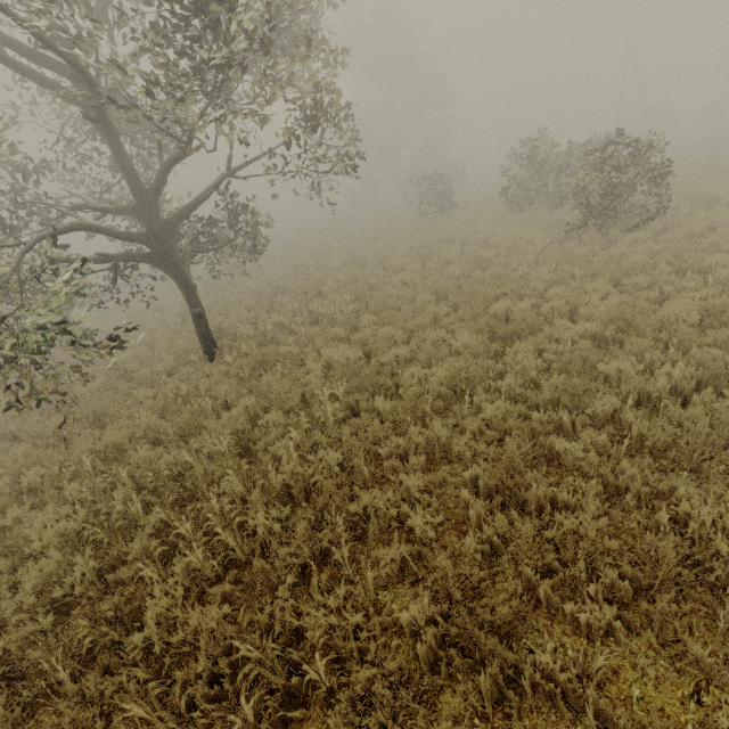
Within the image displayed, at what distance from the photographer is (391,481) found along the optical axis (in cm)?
510

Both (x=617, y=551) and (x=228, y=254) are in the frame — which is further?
(x=228, y=254)

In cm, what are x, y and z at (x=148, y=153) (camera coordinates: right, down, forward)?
(-717, -702, 1210)

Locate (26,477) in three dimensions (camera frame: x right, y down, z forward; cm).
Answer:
(-594, 199, 641)

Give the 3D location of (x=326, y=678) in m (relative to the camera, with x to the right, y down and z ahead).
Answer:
(-0.31, 2.57, 2.98)

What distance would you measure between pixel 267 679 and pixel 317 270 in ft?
52.8

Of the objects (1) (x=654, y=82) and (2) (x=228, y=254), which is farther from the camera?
(1) (x=654, y=82)

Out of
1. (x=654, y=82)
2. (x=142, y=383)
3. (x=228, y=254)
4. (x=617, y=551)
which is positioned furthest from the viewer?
(x=654, y=82)

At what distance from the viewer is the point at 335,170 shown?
31.3 feet

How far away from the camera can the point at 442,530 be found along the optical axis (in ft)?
13.9

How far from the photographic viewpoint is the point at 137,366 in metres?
11.0

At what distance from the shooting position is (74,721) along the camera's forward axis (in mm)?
3100

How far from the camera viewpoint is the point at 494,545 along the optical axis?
12.5 feet

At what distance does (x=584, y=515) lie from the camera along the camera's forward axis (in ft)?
10.9

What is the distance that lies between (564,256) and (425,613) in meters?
10.3

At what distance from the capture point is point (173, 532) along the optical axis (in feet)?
14.6

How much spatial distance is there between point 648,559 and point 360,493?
281 centimetres

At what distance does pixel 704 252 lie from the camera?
880cm

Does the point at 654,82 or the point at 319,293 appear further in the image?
the point at 654,82

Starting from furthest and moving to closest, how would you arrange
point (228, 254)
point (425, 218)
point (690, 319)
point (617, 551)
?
point (425, 218) > point (228, 254) > point (690, 319) > point (617, 551)
